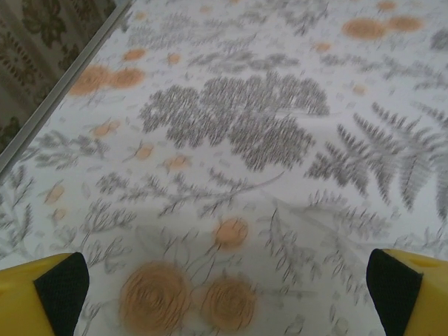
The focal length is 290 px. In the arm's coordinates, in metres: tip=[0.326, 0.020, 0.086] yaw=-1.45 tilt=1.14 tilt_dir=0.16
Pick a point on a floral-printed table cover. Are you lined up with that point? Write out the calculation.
Floral-printed table cover: pixel (255, 135)
Where the gripper would land if lowered straight down: (237, 311)
Offset right in the image ≈ 0.020 m
Offset up in the image ≈ 0.120 m
Image right, in the arm's axes = (cos(yaw), sin(yaw)) = (cos(-1.45), sin(-1.45)) = (0.121, -0.993)
Image up, in the arm's axes = (-sin(yaw), cos(yaw)) = (0.993, 0.121)
Move = offset right × image right + offset up × image up = 0.020 × (0.121, -0.993) + 0.120 × (0.993, 0.121) = (0.122, -0.005) m
New position = tip + move = (0.326, 0.020) + (0.122, -0.005) = (0.448, 0.015) m
Distance to move = √(0.122² + (-0.005)²) = 0.122 m
Lined up (within 0.02 m)? 0.122 ≥ 0.02, so no
